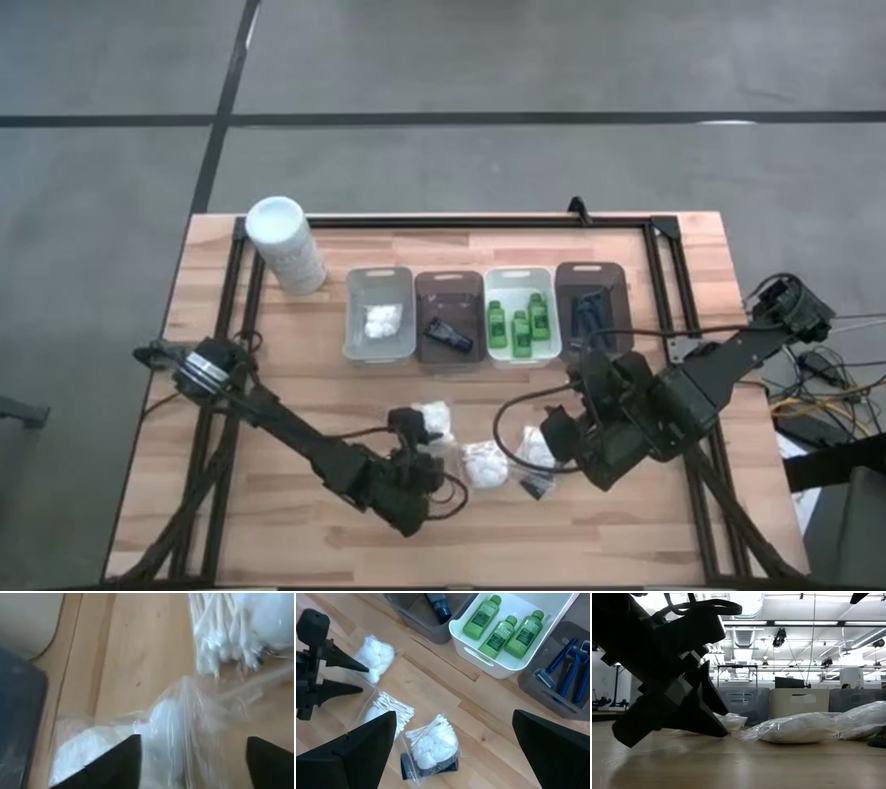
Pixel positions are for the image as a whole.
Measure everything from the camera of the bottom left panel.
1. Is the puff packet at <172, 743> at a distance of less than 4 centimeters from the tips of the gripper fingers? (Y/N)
Y.
